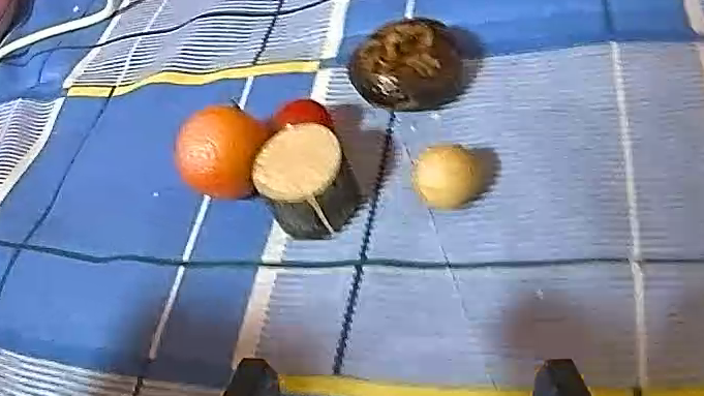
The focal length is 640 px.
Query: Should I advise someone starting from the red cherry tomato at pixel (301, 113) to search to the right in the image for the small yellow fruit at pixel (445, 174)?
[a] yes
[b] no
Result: [a]
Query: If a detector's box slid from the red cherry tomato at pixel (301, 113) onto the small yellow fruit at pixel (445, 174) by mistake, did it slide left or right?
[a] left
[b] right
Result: [b]
